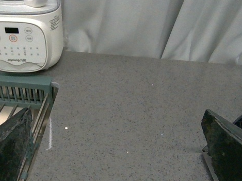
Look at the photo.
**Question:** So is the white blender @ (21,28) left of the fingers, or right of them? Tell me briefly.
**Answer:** Left, that's it.

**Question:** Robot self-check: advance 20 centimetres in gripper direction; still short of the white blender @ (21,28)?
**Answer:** Yes.

